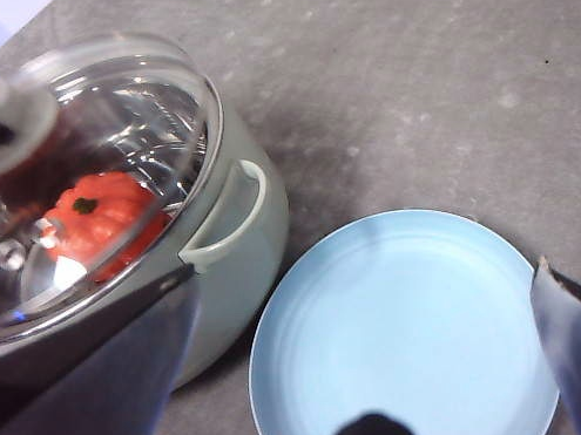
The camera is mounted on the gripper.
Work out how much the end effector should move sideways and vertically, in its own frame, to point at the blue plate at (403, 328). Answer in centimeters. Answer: right: 2.6 cm, then down: 15.6 cm
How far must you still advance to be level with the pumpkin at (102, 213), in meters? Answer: approx. 0.212 m
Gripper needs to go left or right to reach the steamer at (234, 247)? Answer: left
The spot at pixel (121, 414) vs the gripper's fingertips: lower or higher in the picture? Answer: lower
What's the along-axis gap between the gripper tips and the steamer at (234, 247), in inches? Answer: approx. 5.8 in
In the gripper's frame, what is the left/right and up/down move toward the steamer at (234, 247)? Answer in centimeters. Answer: left: 7.4 cm, then down: 7.3 cm
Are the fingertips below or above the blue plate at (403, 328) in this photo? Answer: above
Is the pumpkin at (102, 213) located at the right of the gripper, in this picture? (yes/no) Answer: no
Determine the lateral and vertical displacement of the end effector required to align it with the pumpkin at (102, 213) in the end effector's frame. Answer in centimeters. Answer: left: 17.9 cm, then down: 8.3 cm
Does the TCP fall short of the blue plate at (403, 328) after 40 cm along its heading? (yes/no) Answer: no
